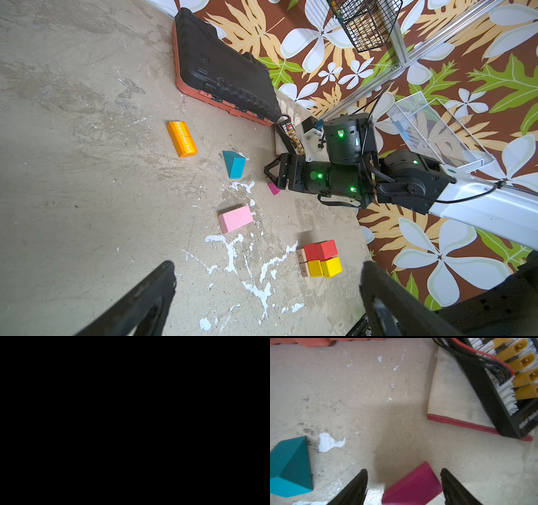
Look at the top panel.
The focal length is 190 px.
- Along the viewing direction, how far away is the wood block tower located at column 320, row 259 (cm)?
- Roughly 38 cm
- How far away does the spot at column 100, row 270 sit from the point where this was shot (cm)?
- Roughly 19 cm
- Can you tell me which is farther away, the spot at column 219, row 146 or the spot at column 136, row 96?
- The spot at column 219, row 146
